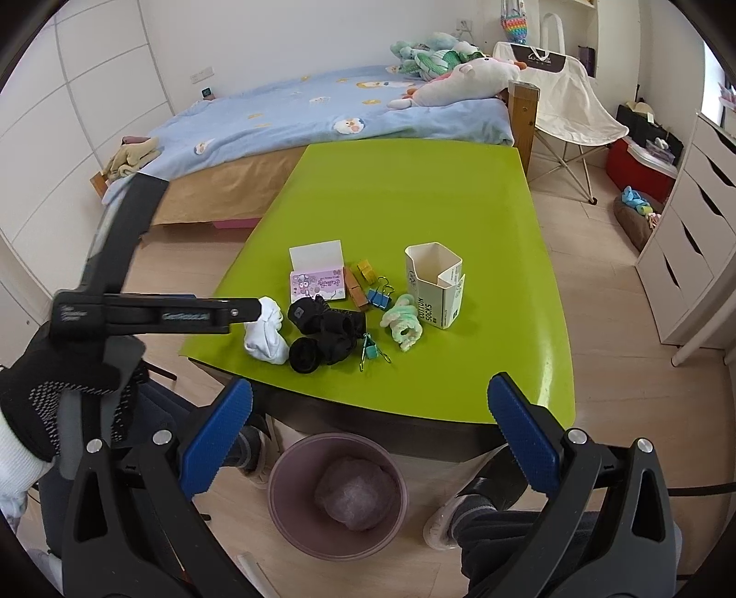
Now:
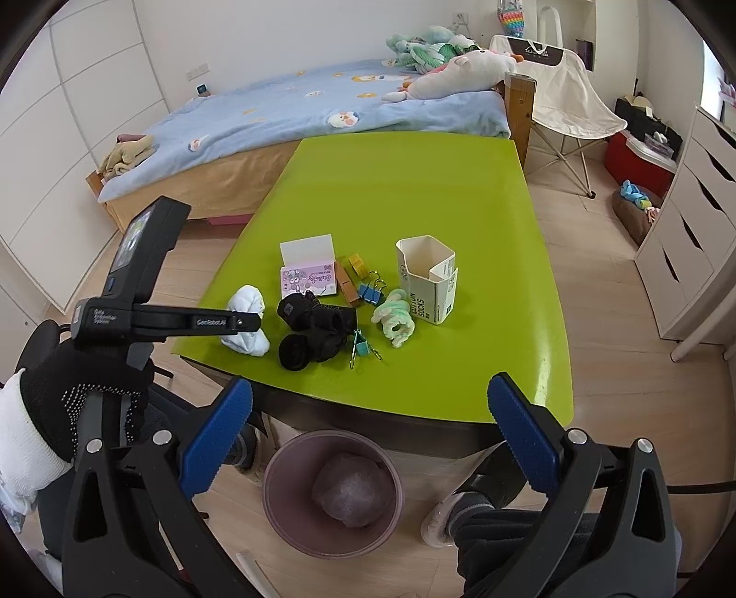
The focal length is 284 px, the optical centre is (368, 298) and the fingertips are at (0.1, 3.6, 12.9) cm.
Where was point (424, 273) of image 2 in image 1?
[432, 279]
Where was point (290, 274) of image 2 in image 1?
[300, 279]
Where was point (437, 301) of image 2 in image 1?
[444, 306]
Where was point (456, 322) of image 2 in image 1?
[462, 328]
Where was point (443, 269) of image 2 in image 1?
[450, 275]
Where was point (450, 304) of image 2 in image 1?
[457, 309]
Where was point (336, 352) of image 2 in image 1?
[346, 355]
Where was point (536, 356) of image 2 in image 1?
[539, 361]
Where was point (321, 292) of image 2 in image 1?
[331, 296]
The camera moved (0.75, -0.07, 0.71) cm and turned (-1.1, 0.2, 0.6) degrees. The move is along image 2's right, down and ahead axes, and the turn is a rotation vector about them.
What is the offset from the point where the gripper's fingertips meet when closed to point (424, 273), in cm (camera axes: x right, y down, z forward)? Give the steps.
Match in image 1: (432, 279)
Lens distortion: small
Without the rotation = (432, 279) rotated by (1.1, -0.2, -0.6) degrees = (431, 273)
Shift in x = 431 - 424 = 7 px, too small to triangulate
Estimated depth ~ 27.0 cm
Right of the camera ~ 5.5 cm
Down from the camera ~ -2.4 cm
Offset = (right, down, depth) - fingertips = (5.5, -2.4, 27.0) - (0.1, 3.6, 12.9) = (5.4, -6.0, 14.1) cm
Is that point where the fingertips would close? no
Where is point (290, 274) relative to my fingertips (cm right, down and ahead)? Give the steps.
Match in image 1: (300, 279)
Lens distortion: small
Without the rotation = (300, 279) rotated by (1.1, -0.2, -0.6) degrees = (299, 274)
Shift in x = 299 - 290 = 9 px, too small to triangulate
Estimated depth ~ 31.6 cm
Right of the camera = (x - centre x) * depth / focal length = (290 - 368) * 31.6 / 284 = -8.7 cm
Down from the camera = (y - centre y) * depth / focal length = (274 - 298) * 31.6 / 284 = -2.7 cm
Offset = (right, down, depth) - fingertips = (-8.7, -2.7, 31.6) - (0.1, 3.6, 12.9) = (-8.8, -6.3, 18.7) cm
Is that point where the fingertips would close? no
